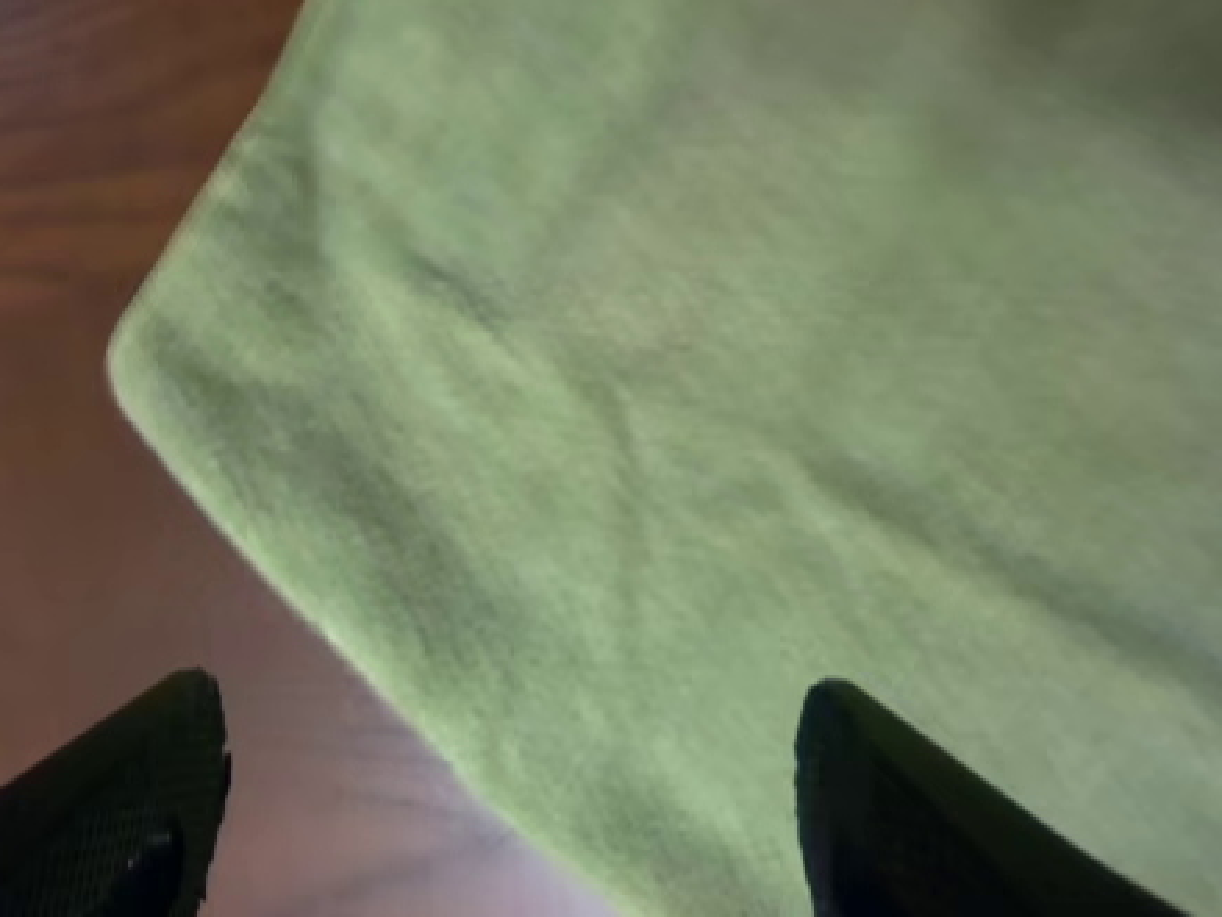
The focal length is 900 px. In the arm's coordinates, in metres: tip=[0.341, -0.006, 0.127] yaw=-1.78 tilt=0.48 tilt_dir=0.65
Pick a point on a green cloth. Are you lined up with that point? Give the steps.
Green cloth: at (765, 329)
Spot straight below the gripper: (714, 496)
Error right in the image ≈ 0.011 m
Error up in the image ≈ 0.041 m
Image right, in the arm's axes = (cos(yaw), sin(yaw)) = (cos(-1.78), sin(-1.78)) = (-0.208, -0.978)
Image up, in the arm's axes = (-sin(yaw), cos(yaw)) = (0.978, -0.208)
Move = error right × image right + error up × image up = 0.011 × (-0.208, -0.978) + 0.041 × (0.978, -0.208) = (0.038, -0.019) m
Goal = tip + move = (0.341, -0.006) + (0.038, -0.019) = (0.379, -0.025) m
Distance to move = √(0.038² + (-0.019)²) = 0.042 m
Lined up (within 0.02 m)? 0.042 ≥ 0.02, so no
